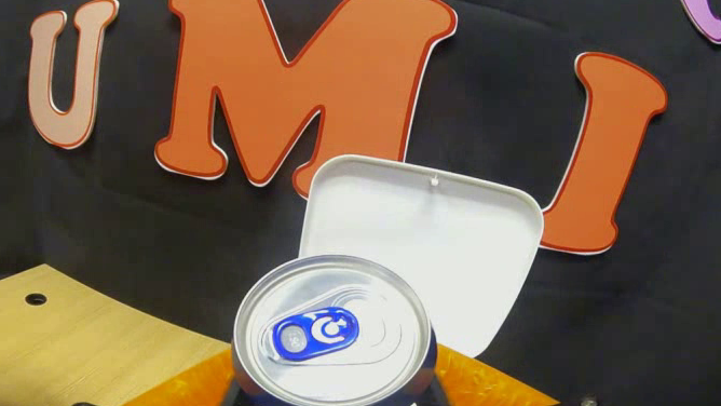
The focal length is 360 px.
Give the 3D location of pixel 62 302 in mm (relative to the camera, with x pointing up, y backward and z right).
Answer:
(-239, -474, -598)

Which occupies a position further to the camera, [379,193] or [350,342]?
[379,193]

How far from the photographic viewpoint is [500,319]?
0.815 ft

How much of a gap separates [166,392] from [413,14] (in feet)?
1.272

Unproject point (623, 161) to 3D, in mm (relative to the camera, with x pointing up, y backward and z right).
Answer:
(55, -333, 328)

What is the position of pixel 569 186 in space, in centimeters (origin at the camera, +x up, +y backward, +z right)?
(2.1, -35.4, 24.8)

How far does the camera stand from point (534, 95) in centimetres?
32.5

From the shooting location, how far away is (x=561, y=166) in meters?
0.349

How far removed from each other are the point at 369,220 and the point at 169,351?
1.615ft

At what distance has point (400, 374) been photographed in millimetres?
92

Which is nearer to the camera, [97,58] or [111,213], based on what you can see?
[97,58]

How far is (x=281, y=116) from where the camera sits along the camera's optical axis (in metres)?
0.358

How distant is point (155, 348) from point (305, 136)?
49.1 cm

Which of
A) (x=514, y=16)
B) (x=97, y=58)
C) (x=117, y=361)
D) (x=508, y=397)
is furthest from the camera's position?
(x=117, y=361)

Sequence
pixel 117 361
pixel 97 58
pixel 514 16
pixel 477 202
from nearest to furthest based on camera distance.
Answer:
pixel 477 202
pixel 514 16
pixel 97 58
pixel 117 361

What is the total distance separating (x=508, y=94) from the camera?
329mm

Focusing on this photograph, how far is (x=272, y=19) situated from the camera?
1.052ft

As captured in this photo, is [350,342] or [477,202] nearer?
[350,342]

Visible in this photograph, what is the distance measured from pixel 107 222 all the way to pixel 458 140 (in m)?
0.553

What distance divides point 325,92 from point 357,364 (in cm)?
31.5

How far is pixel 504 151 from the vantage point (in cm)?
35.2

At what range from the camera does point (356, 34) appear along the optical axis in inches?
12.55

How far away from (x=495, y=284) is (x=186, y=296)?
0.480 meters
